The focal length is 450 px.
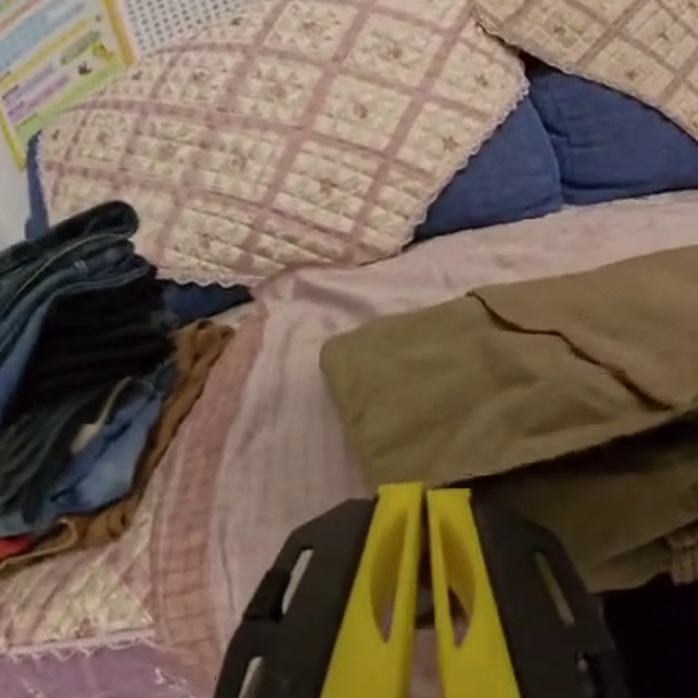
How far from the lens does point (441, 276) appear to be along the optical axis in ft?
2.380

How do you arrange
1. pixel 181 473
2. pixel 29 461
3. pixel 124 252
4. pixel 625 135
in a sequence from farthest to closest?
1. pixel 625 135
2. pixel 124 252
3. pixel 181 473
4. pixel 29 461

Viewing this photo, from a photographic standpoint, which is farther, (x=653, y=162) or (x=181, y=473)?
(x=653, y=162)

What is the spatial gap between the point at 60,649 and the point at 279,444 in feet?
1.146

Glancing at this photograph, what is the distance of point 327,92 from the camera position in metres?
0.924

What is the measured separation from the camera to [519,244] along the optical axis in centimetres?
74.4

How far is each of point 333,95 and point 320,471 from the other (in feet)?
2.728

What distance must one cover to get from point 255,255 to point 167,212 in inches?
9.30

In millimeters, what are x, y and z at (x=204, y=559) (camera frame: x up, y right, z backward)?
(-185, -142, -380)

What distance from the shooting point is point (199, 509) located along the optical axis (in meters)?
0.433

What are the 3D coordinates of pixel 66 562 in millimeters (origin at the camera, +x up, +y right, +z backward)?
(-230, -362, -462)

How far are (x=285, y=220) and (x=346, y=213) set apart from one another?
0.122 metres

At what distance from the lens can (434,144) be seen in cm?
90.5

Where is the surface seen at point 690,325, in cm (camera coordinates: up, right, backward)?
(4.0, 29.1, -32.6)

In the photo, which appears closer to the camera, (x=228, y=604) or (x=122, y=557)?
(x=228, y=604)

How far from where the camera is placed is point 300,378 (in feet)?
1.885

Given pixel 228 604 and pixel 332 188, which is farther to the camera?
pixel 332 188

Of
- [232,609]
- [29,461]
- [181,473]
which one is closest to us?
[232,609]

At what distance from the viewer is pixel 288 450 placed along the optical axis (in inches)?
17.85

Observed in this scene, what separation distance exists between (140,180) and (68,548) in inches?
32.86

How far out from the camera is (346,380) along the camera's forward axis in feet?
1.478

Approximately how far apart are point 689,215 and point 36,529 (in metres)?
1.131

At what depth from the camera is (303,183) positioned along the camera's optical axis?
93.0cm
